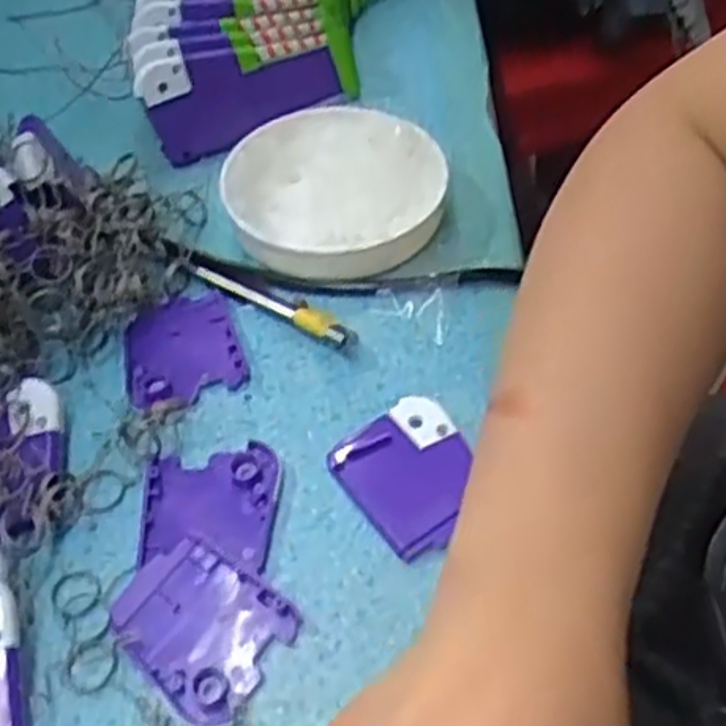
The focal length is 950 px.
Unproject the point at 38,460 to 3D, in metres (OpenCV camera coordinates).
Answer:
(-0.123, 0.037, 0.358)

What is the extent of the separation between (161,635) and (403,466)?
109 millimetres

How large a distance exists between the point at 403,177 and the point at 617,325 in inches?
6.69

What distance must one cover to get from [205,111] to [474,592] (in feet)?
1.036

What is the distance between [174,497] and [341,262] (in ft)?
0.425

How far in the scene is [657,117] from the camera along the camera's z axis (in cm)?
35.7

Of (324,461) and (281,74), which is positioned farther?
(281,74)

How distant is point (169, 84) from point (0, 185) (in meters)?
0.112

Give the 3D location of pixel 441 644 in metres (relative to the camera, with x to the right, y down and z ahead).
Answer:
(0.022, 0.079, 0.268)

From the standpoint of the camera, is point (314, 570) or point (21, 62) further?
point (21, 62)

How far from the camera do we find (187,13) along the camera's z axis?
1.686 ft

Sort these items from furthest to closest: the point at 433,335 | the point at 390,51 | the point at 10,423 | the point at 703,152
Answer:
the point at 390,51 > the point at 433,335 > the point at 10,423 > the point at 703,152

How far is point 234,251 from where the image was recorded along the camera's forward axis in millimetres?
448

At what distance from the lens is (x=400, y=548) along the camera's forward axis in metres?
0.354

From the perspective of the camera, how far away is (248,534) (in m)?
0.361

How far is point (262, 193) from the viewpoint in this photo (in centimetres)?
45.3

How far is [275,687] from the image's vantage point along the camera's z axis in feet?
1.072

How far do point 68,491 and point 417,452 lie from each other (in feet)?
0.453

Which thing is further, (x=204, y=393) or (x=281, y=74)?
(x=281, y=74)

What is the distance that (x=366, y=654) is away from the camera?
1.092 ft

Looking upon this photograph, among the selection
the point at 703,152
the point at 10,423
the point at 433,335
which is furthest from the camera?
the point at 433,335

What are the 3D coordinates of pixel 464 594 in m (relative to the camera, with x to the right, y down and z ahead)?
(0.029, 0.067, 0.276)

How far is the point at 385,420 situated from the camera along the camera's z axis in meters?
0.384
